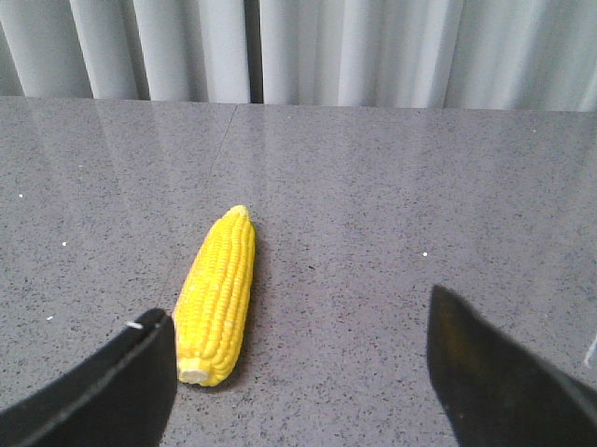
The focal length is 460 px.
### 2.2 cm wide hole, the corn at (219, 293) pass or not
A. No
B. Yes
A

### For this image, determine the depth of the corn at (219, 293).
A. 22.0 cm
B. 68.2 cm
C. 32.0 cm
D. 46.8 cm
C

